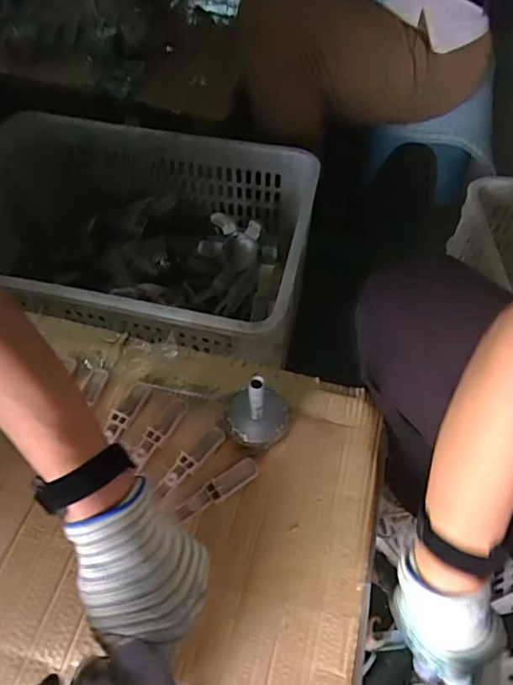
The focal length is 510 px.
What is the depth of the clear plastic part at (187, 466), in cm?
50.7
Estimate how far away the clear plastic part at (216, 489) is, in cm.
49.1
